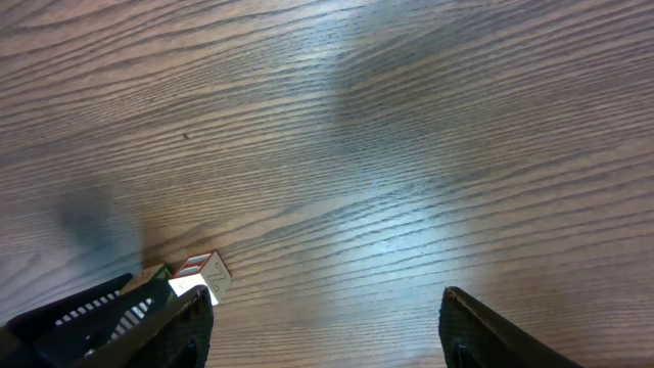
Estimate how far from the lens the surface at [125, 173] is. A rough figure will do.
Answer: Roughly 25cm.
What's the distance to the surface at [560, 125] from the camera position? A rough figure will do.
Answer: Roughly 19cm.
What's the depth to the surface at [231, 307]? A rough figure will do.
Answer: Roughly 30cm.
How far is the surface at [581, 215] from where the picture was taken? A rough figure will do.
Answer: Roughly 21cm.
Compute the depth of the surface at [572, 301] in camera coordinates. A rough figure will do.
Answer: Roughly 24cm.
